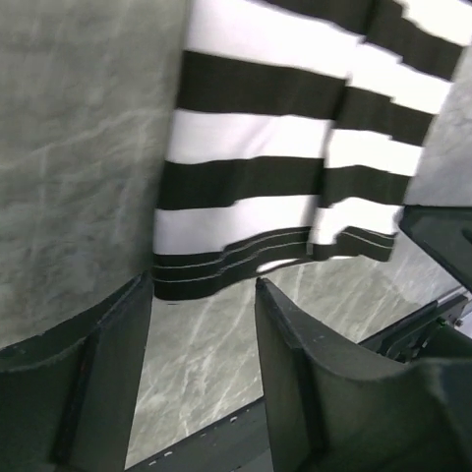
How far forward must the end effector still travel before its fingertips draw level with the striped cloth @ (310, 98)?
approx. 0.072 m
Check whether the end effector's approach axis comes within 0.027 m of the striped cloth @ (310, 98).
nope
